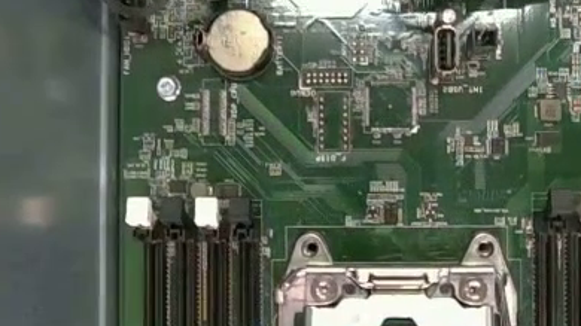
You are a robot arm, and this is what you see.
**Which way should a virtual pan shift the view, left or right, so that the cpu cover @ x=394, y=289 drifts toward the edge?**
left

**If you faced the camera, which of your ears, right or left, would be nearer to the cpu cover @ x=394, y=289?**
left

